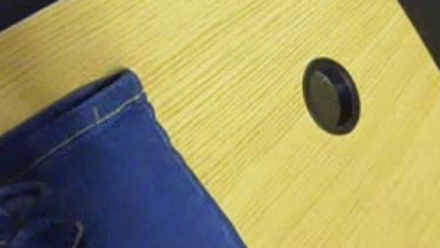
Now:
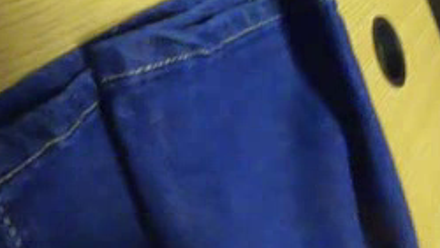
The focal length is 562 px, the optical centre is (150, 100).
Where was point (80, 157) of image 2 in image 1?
out of view
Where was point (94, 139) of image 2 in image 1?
out of view
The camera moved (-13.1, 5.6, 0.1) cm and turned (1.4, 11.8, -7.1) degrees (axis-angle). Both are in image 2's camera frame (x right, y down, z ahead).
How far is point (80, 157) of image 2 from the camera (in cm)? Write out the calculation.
In image 1: out of view, so can't triangulate
Depth: about 17.8 cm
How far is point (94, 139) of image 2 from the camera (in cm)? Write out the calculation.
In image 1: out of view, so can't triangulate
Depth: about 18.3 cm
